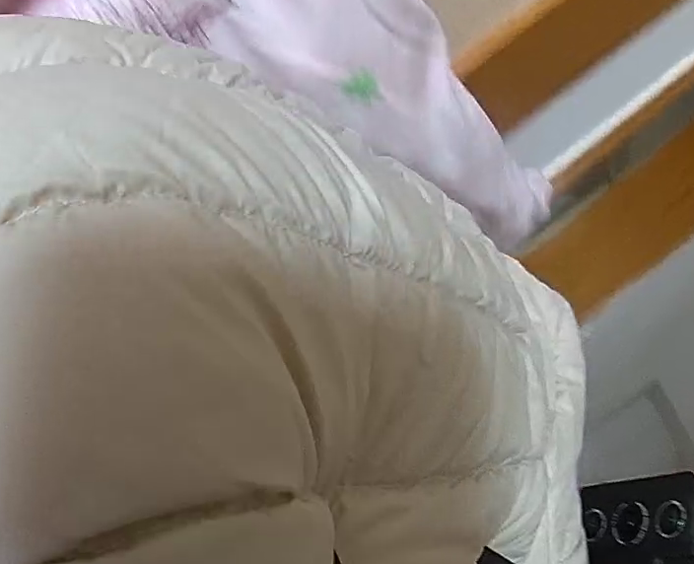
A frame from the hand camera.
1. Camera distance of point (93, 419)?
0.070m
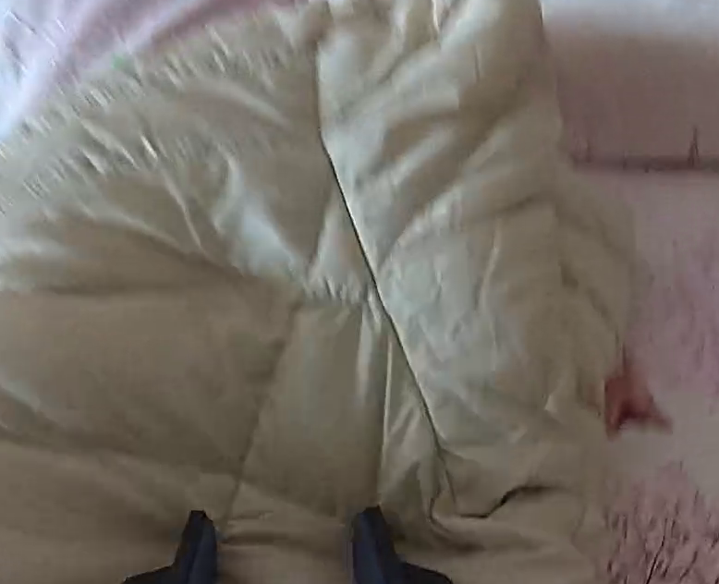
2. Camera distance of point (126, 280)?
0.166m
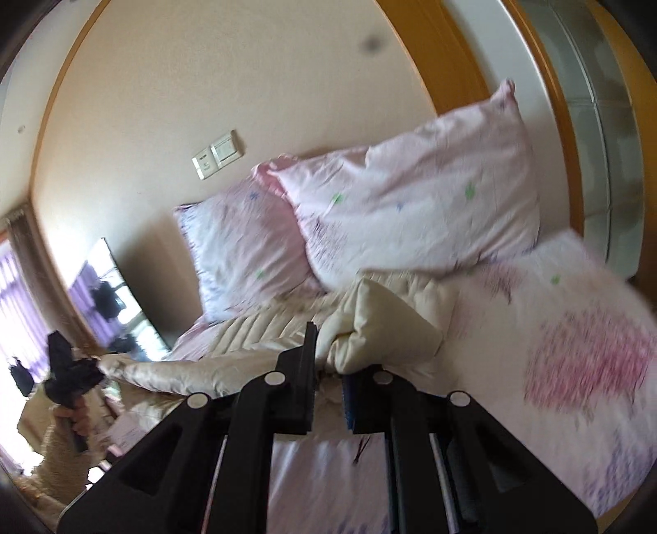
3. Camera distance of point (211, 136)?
0.655m
